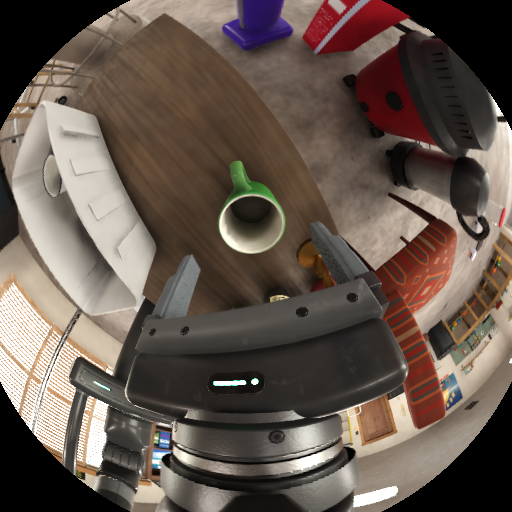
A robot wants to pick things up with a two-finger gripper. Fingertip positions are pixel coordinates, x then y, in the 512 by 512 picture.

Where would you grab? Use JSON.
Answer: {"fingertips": [[220, 200], [286, 215]]}

